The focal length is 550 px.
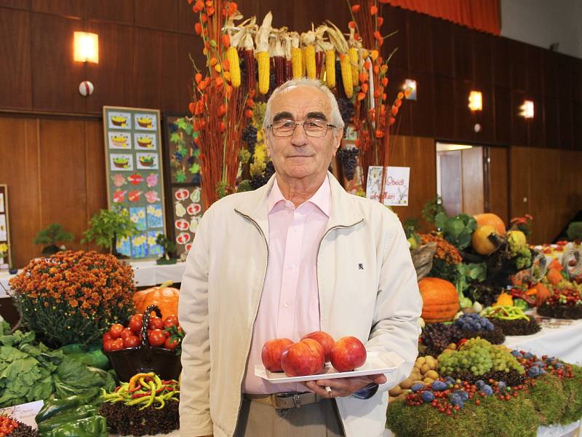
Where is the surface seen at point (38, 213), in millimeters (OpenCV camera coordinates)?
(-2966, -55, 6453)

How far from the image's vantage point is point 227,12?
2.60 meters

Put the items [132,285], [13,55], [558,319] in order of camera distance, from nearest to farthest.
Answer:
[132,285], [558,319], [13,55]

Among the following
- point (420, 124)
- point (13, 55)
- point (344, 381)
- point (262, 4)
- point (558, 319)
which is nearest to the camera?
point (344, 381)

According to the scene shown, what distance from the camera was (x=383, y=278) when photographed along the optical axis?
4.89 feet

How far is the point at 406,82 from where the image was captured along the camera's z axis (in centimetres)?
971

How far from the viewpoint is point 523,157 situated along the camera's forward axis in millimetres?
11922

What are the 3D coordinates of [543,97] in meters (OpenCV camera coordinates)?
(5.67, -2.72, 12.34)

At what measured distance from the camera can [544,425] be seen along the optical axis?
216 centimetres

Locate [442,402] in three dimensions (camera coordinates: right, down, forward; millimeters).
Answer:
(555, 673, 2014)

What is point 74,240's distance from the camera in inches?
261

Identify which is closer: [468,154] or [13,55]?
[13,55]

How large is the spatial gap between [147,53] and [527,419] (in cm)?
643

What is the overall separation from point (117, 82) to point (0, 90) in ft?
4.35

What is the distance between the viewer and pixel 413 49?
9.82 m

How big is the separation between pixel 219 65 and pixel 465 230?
6.22ft

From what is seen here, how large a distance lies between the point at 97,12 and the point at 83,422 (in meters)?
6.30

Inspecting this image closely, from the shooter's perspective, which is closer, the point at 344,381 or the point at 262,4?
the point at 344,381

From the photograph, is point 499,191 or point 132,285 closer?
point 132,285

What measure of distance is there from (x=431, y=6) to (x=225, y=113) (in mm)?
8343

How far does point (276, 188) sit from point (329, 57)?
1419 mm

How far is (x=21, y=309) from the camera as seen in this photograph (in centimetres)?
236

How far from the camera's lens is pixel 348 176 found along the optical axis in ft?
9.65
